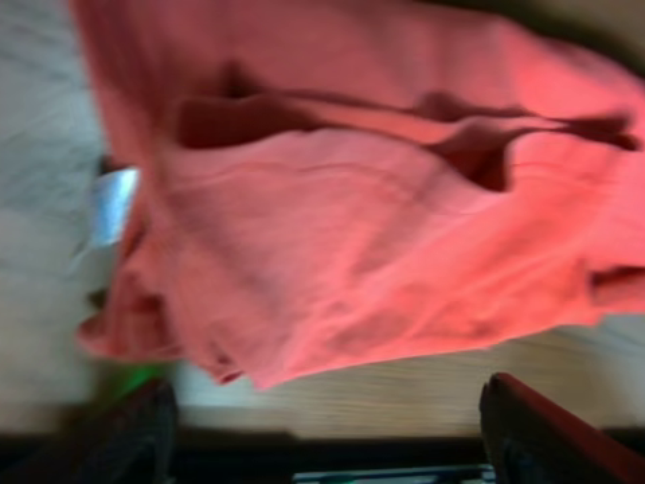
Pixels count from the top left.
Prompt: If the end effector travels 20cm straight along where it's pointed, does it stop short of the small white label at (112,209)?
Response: No

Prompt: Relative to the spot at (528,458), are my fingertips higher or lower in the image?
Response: Higher

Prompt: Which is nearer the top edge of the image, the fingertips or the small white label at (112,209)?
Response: The small white label at (112,209)

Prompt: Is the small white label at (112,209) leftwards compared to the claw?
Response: Yes

